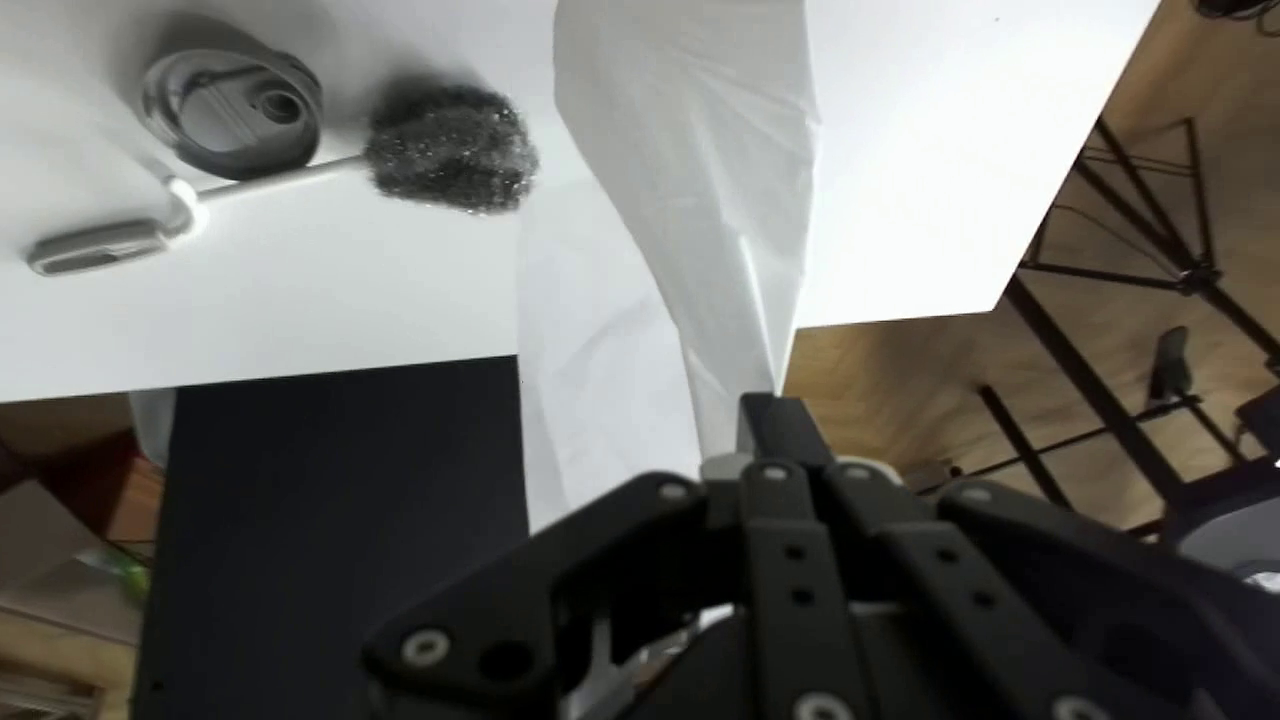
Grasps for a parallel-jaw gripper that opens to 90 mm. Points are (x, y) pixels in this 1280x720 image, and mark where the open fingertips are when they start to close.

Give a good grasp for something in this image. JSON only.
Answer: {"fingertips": [[144, 142], [245, 213]]}

